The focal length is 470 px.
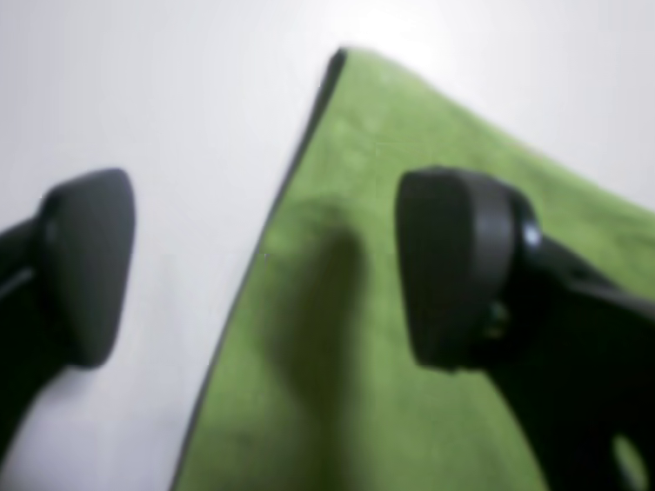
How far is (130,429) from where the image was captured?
5.46 inches

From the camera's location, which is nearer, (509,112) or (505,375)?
(505,375)

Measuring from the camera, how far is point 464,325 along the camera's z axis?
3.22 inches

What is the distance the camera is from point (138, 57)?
135 mm

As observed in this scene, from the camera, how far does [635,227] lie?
0.16 m

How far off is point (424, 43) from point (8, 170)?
0.435 feet

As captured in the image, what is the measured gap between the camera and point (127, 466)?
0.456ft

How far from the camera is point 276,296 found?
0.469ft

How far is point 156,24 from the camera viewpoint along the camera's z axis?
0.14 meters

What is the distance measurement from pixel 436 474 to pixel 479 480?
14 millimetres

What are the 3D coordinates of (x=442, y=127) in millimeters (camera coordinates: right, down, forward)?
(34, -36, 149)

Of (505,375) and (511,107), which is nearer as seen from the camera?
(505,375)

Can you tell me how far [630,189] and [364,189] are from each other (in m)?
0.09

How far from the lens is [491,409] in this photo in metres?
0.15

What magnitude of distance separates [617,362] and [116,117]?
0.13 meters

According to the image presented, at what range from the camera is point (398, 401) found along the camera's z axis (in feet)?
0.49

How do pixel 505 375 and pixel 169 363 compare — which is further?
pixel 169 363

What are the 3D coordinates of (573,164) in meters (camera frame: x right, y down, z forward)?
(0.077, -0.026, 0.160)

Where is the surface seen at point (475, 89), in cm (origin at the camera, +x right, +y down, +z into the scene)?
(4.5, -4.9, 15.3)

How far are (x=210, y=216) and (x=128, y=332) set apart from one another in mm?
43

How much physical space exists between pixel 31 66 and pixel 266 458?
0.14 meters
